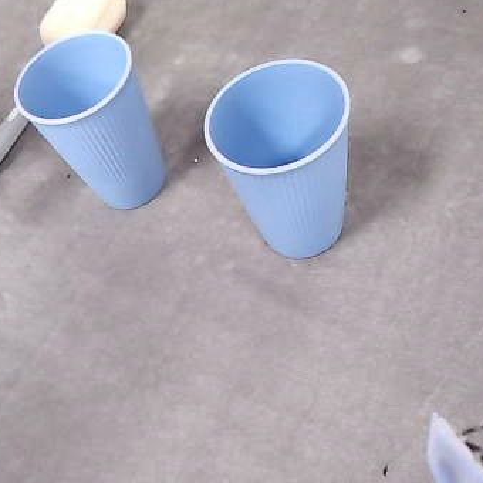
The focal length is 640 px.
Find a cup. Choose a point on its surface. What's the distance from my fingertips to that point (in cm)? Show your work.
Where the fingertips would meet: pixel (216, 445), depth ≈ 13.4 cm
Cup: pixel (78, 90), depth ≈ 45.6 cm
Forward = object depth − fingertip depth = 45.6 − 13.4 = 32.2 cm
Right of the fingertips ≈ -9.8 cm
Down from the fingertips ≈ -19.1 cm
Total distance = √(forward² + right² + down²) = √(32.2² + (-9.8)² + (-19.1)²) = 38.7 cm
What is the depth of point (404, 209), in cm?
43.2
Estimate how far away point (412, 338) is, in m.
0.390
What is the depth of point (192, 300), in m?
0.446
